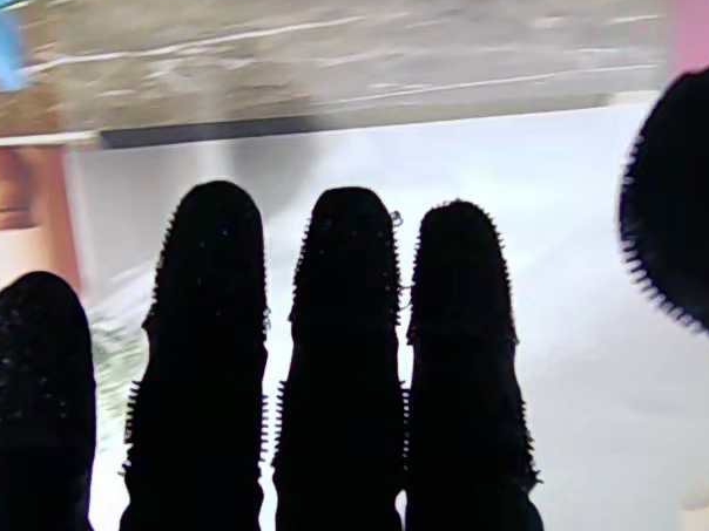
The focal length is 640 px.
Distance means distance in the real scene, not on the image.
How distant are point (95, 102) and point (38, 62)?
87 millimetres

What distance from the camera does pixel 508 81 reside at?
47.9cm

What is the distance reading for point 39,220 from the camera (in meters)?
0.563

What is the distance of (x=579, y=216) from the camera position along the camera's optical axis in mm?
675

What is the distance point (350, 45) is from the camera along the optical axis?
336mm

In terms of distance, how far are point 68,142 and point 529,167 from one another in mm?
434

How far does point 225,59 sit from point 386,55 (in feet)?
0.293

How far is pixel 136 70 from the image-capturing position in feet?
1.104

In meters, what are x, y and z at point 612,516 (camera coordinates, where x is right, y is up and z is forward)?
(0.276, -0.269, 0.680)

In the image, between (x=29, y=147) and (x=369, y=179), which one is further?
(x=369, y=179)

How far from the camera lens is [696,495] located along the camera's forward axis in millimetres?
698

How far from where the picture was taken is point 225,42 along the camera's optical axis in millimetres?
310

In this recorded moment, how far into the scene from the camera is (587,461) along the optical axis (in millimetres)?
676

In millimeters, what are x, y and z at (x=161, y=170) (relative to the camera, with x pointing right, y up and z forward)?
(-180, 87, 596)

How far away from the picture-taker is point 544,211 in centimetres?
66.7

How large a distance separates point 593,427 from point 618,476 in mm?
62

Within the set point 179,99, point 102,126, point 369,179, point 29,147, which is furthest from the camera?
point 369,179

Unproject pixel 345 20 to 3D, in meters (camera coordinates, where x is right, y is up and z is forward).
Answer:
(-0.004, 0.110, 0.297)

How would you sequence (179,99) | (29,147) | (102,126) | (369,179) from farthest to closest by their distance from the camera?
(369,179) → (29,147) → (102,126) → (179,99)

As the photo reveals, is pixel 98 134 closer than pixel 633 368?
Yes

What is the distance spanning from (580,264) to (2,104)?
542 millimetres

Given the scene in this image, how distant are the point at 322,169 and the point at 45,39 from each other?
0.367 m

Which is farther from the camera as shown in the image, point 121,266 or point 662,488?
point 662,488
